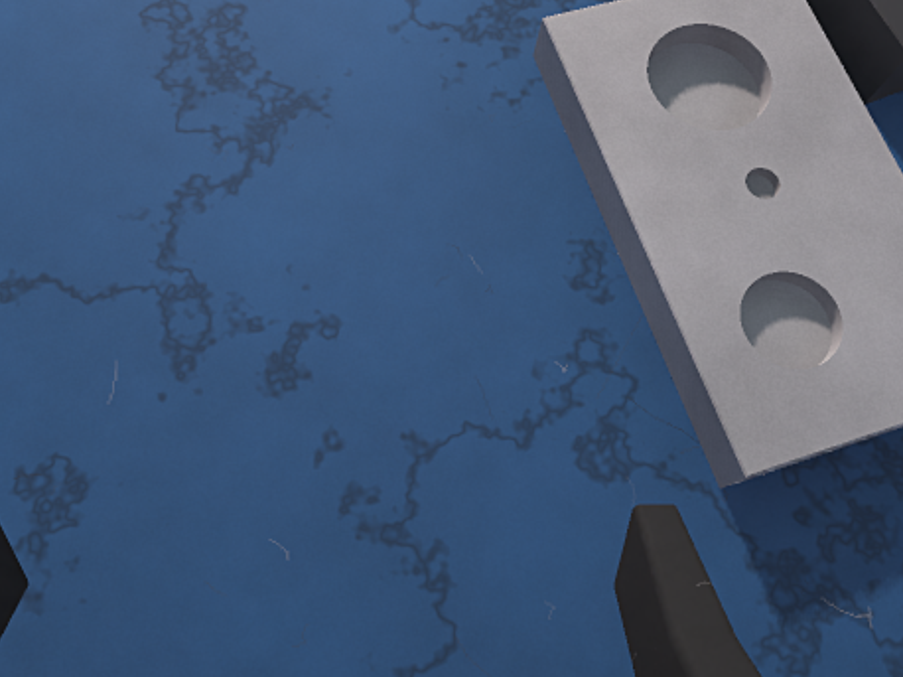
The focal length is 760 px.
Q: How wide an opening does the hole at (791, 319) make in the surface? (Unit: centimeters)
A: 2.7
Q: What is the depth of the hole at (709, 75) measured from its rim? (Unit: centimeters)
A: 0.8
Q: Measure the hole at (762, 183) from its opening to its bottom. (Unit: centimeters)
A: 0.3
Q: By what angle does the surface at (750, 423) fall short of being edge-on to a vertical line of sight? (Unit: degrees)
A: 90
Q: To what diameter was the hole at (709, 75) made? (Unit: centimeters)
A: 3.6
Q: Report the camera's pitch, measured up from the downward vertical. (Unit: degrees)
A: 21
